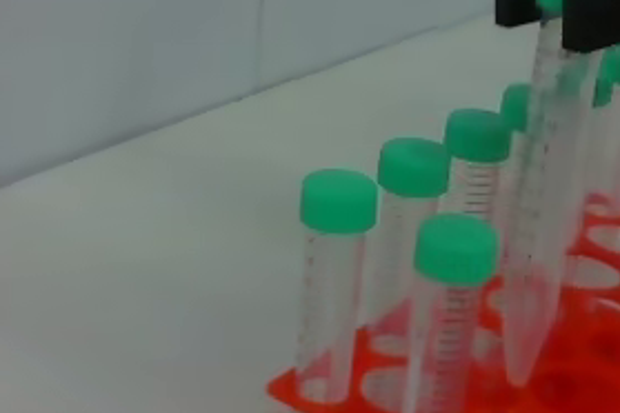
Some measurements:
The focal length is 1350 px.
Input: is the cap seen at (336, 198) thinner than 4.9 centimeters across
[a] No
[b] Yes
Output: b
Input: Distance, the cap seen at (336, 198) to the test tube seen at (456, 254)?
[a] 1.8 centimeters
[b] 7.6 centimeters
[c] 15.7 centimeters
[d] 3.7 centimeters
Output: d
